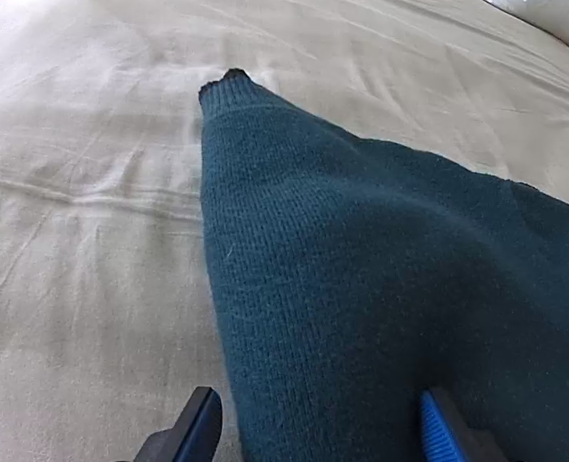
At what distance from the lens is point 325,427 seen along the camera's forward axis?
0.299 feet

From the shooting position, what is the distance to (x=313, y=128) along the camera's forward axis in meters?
0.185

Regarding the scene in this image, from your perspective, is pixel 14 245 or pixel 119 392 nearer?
pixel 119 392

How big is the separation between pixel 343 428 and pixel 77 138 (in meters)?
0.199

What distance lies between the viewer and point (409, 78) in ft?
1.221

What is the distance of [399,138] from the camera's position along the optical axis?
0.291m

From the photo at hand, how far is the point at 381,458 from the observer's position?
0.287ft

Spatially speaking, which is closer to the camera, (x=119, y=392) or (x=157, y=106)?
(x=119, y=392)

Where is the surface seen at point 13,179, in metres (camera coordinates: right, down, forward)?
(-0.138, -0.031, 0.173)

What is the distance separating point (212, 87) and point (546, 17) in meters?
1.216

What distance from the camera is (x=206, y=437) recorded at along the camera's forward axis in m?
0.093

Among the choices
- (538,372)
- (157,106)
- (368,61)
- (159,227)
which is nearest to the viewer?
(538,372)

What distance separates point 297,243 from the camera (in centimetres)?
12.7

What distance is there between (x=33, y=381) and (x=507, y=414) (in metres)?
0.170

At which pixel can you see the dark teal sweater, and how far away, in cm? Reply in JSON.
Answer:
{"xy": [381, 292], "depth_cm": 12.0}

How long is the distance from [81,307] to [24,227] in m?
0.053

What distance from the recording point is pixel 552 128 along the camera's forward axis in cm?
41.9

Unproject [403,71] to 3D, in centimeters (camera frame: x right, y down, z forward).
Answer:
(11.6, -16.5, 37.8)

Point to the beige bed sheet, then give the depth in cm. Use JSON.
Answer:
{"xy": [17, 225], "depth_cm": 15.7}
